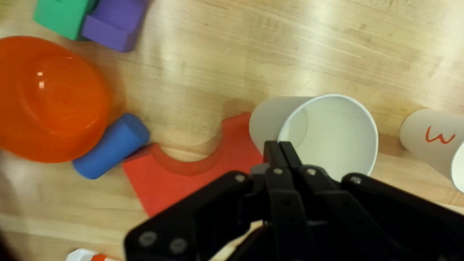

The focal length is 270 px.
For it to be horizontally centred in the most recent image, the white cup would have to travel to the left.
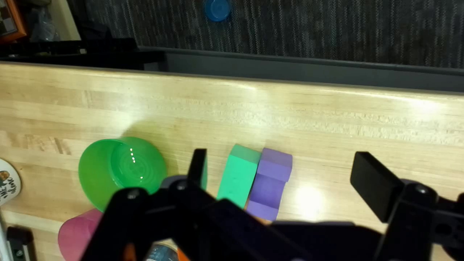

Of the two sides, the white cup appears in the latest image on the left.
